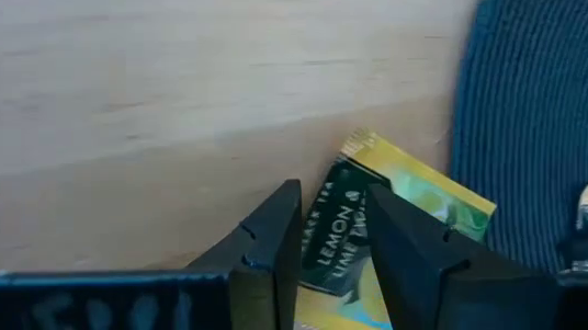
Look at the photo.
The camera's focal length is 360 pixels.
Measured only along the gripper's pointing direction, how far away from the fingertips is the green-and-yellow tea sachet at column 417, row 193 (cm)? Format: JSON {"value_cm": 1.3}
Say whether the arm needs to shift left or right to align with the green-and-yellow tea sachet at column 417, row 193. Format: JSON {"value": "right"}
